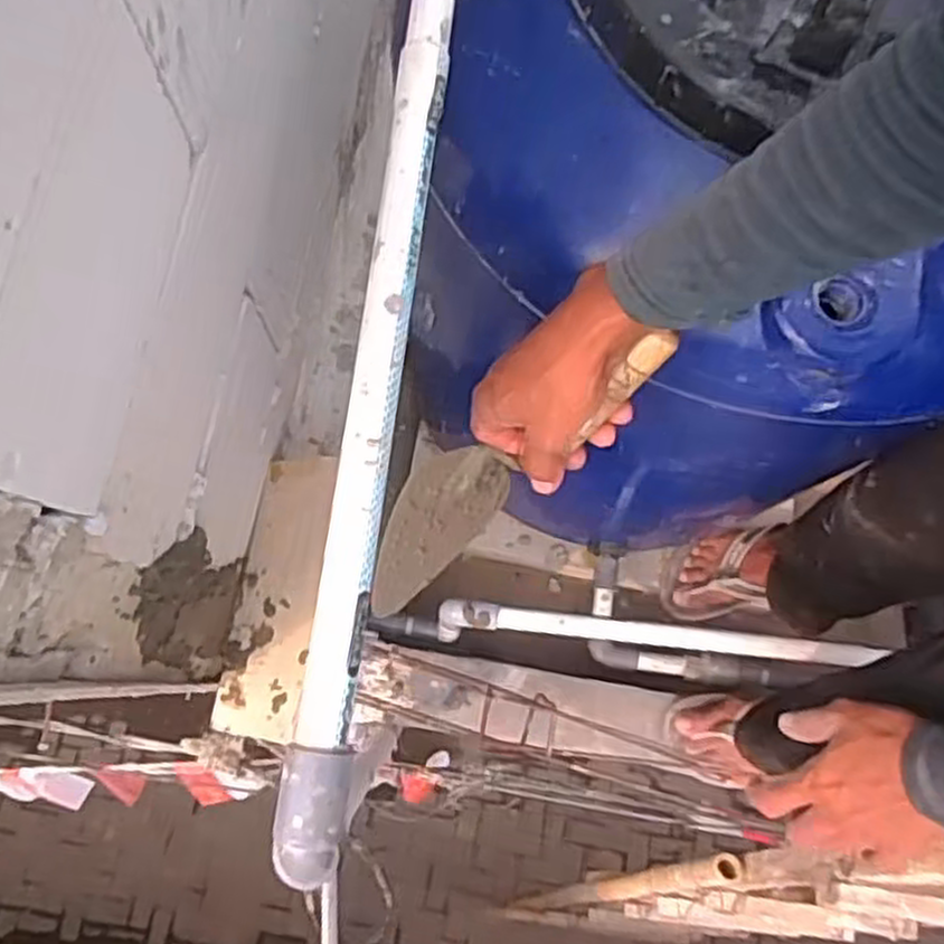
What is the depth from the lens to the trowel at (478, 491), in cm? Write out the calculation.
Edges: (373, 613), (669, 337)
Real size parallel to the image plane ≈ 28.7 cm
Apparent size = √((669 - 373)² + (613 - 337)²) = 405 px
Focal length ≈ 870 px
Depth = focal length × real size / apparent size = 870 × 28.7 / 405 = 61.7 cm
